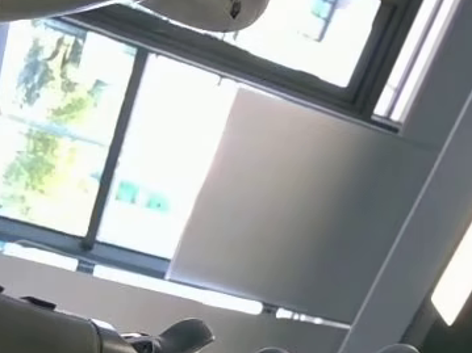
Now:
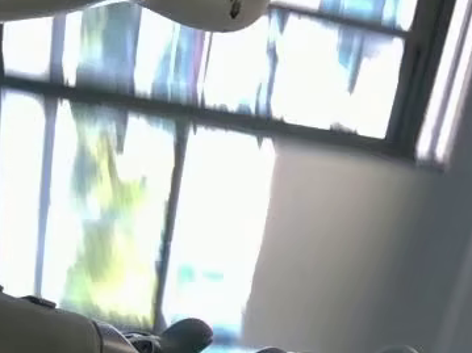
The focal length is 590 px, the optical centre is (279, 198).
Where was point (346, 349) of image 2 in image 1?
[278, 293]
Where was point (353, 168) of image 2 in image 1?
[308, 117]
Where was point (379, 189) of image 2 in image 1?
[330, 141]
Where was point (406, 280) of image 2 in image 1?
[344, 232]
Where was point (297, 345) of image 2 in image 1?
[229, 280]
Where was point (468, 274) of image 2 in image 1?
[403, 236]
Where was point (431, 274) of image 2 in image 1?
[369, 231]
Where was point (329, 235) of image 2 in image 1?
[276, 178]
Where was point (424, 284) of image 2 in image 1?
[360, 238]
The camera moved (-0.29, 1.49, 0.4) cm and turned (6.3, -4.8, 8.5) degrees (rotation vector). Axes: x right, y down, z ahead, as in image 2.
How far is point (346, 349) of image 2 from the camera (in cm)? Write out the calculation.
In image 1: (278, 293)
Lens distortion: small
Corrected for the turn = (278, 293) rotated by (-6.3, 4.8, -8.5) degrees = (347, 357)
Shift in y = 357 - 349 = 8 px, too small to triangulate
Estimated depth ≈ 169.3 cm
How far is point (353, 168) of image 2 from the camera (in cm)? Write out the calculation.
In image 1: (308, 117)
Lens distortion: small
Corrected for the turn = (308, 117) rotated by (-6.3, 4.8, -8.5) degrees = (350, 175)
Shift in y = 175 - 168 = 7 px, too small to triangulate
Estimated depth ≈ 152.1 cm
